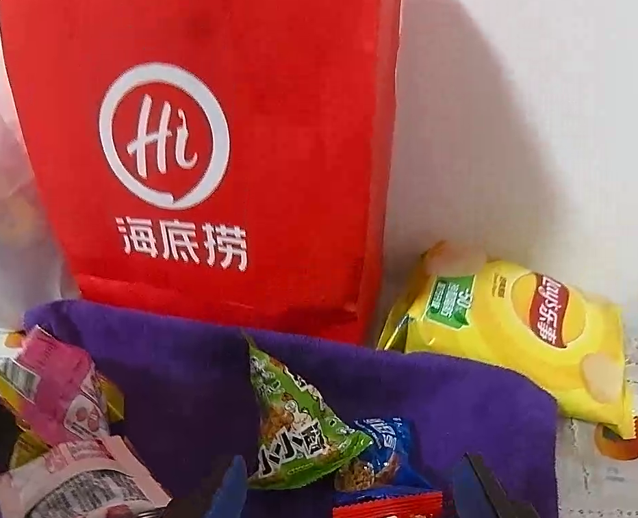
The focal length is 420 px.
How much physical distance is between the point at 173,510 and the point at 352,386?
0.17m

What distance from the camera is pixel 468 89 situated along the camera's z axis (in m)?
0.26

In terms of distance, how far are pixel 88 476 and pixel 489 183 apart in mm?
307

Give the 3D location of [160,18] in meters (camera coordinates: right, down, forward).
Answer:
(-0.075, -0.117, 0.167)

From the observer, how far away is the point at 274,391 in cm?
18.9

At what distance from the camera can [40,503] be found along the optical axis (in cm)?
12.1

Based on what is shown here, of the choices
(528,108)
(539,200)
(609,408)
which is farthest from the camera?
(539,200)

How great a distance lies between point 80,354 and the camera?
8.25 inches

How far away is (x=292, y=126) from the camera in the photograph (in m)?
0.19

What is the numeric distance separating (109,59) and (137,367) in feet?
0.65

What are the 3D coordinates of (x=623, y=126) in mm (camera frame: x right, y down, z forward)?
(215, -112, 242)

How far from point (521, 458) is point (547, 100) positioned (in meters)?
0.23

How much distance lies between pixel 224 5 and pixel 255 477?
0.722 feet

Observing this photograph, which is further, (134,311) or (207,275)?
(134,311)

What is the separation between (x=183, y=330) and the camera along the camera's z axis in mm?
262

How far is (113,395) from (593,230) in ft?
1.21

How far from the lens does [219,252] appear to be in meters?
0.24

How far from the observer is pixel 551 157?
0.893ft

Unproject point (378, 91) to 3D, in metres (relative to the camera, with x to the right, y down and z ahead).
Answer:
(0.023, -0.072, 0.169)

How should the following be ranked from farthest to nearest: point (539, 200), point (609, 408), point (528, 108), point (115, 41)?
point (539, 200)
point (528, 108)
point (609, 408)
point (115, 41)

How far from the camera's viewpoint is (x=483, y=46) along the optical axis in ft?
0.80

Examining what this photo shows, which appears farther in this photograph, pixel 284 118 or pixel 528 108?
pixel 528 108

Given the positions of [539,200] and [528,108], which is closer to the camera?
[528,108]
